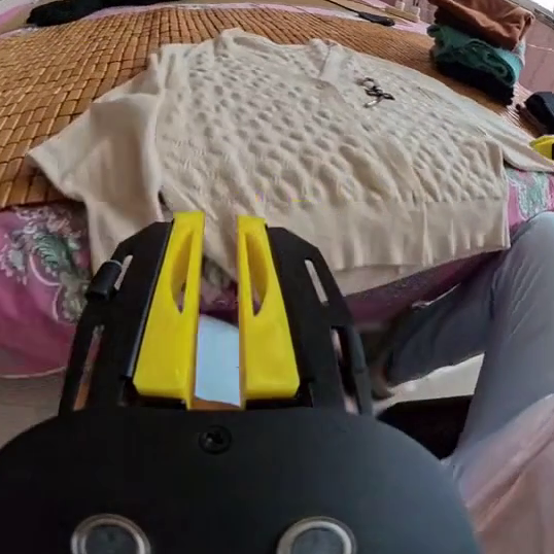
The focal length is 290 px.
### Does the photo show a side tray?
No

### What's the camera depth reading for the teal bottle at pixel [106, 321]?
I can't tell, because I don't see any teal bottle.

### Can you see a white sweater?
Yes

